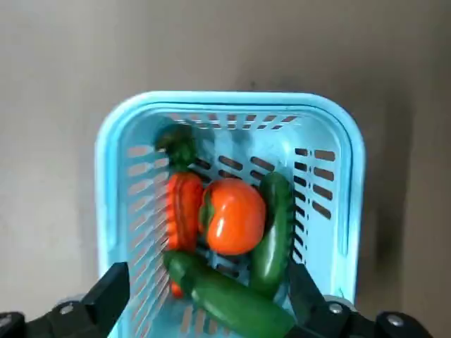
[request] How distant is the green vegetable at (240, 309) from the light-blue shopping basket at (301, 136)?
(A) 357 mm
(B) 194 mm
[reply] B
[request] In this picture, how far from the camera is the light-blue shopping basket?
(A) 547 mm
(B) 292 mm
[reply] B
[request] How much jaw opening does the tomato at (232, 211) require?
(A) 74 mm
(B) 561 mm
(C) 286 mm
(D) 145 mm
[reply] A
